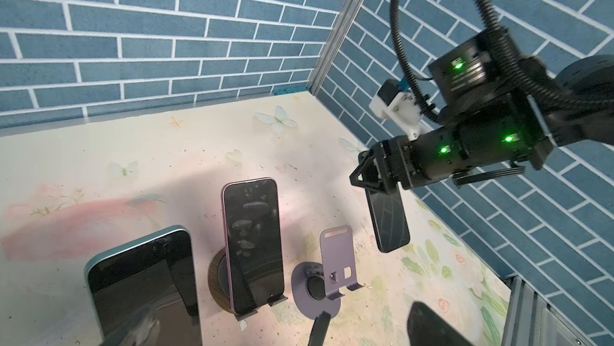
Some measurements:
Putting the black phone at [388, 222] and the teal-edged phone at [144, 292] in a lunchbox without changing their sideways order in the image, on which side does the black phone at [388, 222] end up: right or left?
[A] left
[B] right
[B]
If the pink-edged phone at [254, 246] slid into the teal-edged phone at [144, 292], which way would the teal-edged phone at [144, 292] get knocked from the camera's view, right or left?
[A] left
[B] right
[A]
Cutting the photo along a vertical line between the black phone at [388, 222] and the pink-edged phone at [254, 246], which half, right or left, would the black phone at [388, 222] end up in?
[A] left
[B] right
[B]
